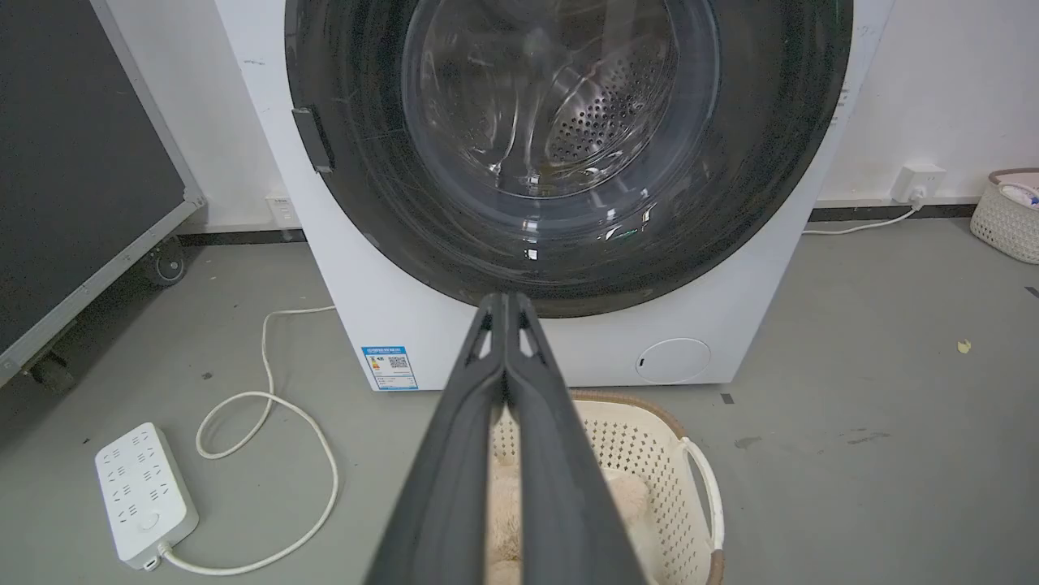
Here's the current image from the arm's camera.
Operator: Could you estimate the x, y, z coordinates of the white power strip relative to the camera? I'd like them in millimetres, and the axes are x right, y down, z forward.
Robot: -550, 313, 552
